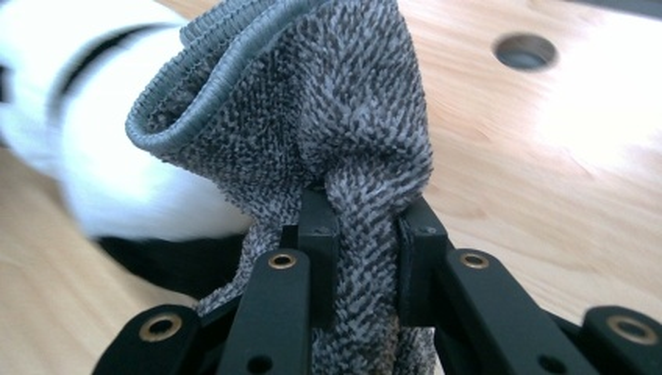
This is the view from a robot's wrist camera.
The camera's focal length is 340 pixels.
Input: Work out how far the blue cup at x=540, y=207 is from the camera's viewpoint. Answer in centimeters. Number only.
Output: Not visible
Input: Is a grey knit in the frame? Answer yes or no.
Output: Yes
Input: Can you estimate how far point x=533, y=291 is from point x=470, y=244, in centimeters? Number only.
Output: 4.1
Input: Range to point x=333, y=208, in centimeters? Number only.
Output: 8.5
